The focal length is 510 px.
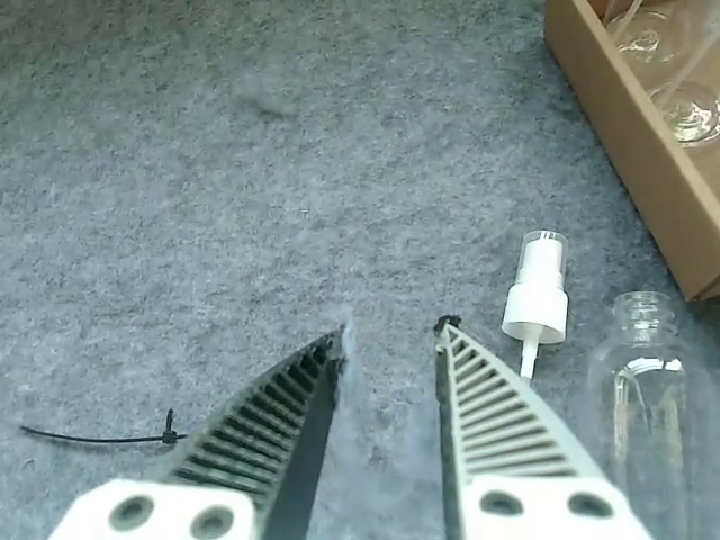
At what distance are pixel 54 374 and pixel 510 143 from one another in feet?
0.786

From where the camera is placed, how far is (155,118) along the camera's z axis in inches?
11.52

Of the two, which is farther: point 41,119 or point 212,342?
point 41,119

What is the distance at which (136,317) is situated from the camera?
0.794ft

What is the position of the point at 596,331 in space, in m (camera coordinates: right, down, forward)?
(0.093, 0.024, 0.199)

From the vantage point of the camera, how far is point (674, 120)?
0.230m

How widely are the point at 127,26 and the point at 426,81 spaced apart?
205 millimetres

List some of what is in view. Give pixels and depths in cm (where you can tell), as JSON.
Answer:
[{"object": "box wall", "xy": [624, 144], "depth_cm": 21.1}, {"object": "open bottle", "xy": [648, 363], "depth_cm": 19.1}, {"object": "thin black cable tie", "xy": [169, 437]}]

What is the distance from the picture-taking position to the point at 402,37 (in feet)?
0.930

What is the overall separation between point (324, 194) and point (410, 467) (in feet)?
0.427

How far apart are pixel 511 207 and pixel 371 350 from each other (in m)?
0.089

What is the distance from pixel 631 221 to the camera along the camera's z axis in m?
0.214

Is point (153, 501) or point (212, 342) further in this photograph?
point (212, 342)

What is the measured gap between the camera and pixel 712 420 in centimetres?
18.0

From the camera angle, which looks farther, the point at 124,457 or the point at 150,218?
the point at 150,218

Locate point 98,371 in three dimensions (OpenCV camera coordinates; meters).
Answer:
(-0.120, 0.047, 0.235)

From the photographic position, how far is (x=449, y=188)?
0.237m

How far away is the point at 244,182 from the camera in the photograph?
0.262 meters
